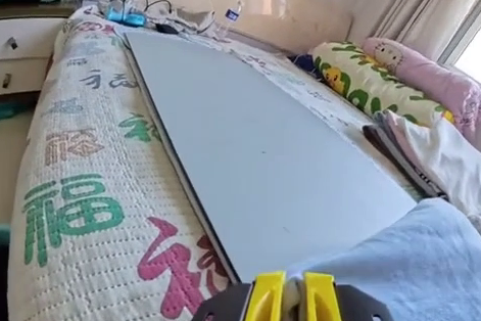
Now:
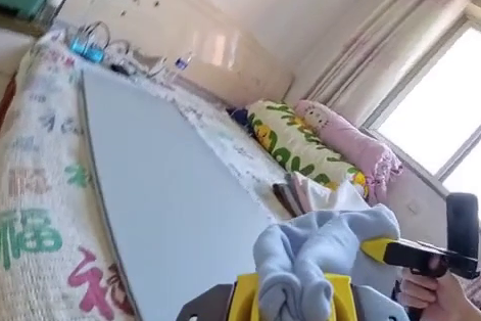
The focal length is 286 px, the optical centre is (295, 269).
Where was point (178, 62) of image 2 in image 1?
[228, 14]
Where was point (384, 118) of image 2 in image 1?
[459, 52]
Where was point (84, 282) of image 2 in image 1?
[163, 270]
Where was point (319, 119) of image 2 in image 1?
[392, 55]
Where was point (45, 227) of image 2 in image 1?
[97, 196]
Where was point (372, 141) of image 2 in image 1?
[456, 76]
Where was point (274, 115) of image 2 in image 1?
[342, 56]
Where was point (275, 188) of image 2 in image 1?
[365, 131]
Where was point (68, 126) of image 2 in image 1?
[118, 81]
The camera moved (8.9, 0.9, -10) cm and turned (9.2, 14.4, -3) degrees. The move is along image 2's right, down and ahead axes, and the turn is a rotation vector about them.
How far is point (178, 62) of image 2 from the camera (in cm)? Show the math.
Same point in image 1: (228, 14)
Lens distortion: too large to triangulate
Depth ≈ 128.7 cm
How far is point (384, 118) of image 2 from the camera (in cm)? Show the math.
Same point in image 1: (459, 52)
Lens distortion: too large to triangulate
Depth ≈ 213.3 cm
